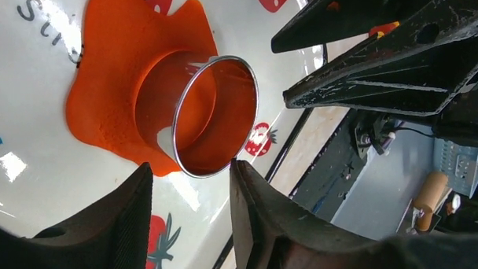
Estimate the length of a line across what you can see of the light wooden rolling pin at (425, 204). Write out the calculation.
Actual size ~ 14.0 cm
Endpoints: (416, 224), (441, 172)
Size in pixels = sqrt((441 - 416)**2 + (224 - 172)**2) = 58 px
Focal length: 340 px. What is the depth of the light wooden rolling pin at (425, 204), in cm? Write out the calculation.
Depth = focal length * actual size / size in pixels = 340 * 14.0 / 58 = 82.1 cm
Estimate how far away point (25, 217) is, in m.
0.170
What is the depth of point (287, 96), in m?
0.197
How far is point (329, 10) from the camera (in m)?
0.190
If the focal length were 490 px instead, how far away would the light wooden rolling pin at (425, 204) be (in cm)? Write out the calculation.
Depth = focal length * actual size / size in pixels = 490 * 14.0 / 58 = 118.3 cm
